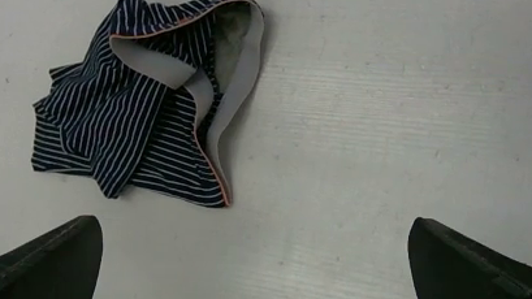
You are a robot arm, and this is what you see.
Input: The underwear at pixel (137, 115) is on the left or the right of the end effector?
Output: left
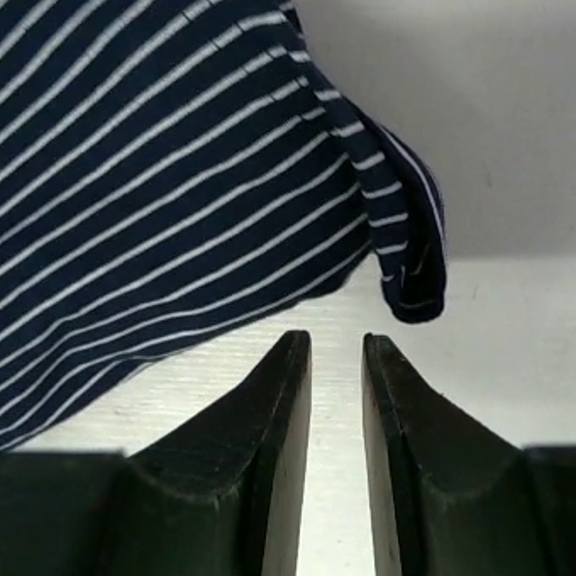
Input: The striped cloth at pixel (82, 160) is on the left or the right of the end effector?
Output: left
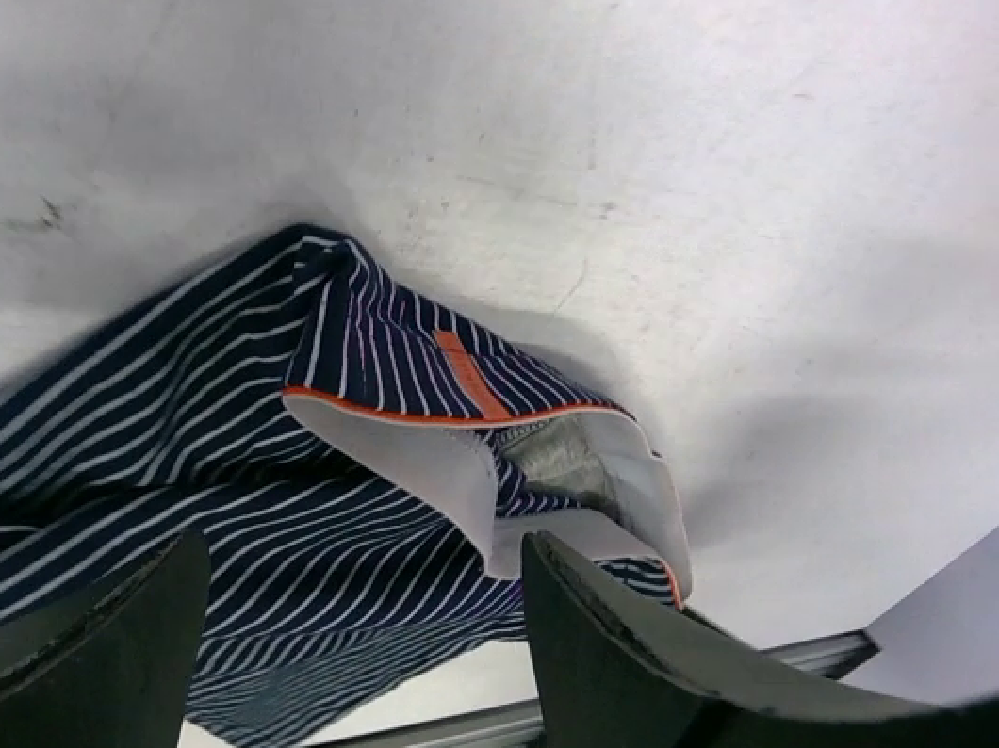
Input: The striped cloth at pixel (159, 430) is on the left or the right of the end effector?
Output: left
